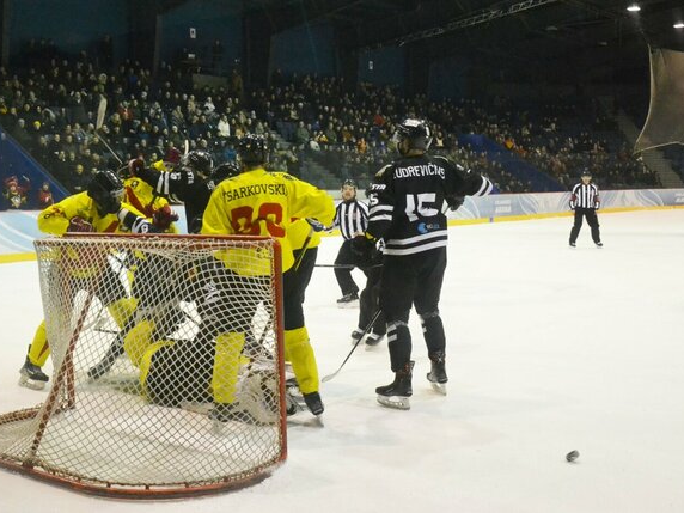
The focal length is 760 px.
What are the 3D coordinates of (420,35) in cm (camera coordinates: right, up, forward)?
(249, 704, 2431)

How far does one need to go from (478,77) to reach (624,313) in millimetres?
23877

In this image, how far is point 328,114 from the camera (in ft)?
68.1

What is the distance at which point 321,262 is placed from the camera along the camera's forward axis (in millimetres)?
10355

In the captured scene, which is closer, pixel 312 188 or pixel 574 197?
pixel 312 188

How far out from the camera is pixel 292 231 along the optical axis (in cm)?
357

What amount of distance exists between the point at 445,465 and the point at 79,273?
1.69m

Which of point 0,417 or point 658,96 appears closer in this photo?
point 0,417

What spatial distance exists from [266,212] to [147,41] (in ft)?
57.1

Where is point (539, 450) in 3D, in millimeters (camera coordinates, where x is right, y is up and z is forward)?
(817, -801, 3171)

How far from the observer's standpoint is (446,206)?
13.5 feet

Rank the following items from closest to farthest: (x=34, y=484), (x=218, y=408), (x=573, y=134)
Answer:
(x=34, y=484), (x=218, y=408), (x=573, y=134)

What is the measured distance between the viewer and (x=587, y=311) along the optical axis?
21.9ft

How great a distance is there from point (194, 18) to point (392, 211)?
18614 millimetres

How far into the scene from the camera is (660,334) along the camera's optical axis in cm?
567

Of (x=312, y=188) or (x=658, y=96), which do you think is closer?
(x=312, y=188)

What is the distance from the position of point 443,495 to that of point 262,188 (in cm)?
146

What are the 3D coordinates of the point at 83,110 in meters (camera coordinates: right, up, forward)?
(-4.66, 2.62, 13.58)

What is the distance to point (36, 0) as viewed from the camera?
17550 mm

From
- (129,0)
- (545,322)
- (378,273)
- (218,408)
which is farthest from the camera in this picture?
(129,0)

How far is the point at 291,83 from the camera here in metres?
21.9

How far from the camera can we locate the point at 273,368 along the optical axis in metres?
3.42

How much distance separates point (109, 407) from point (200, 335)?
48cm
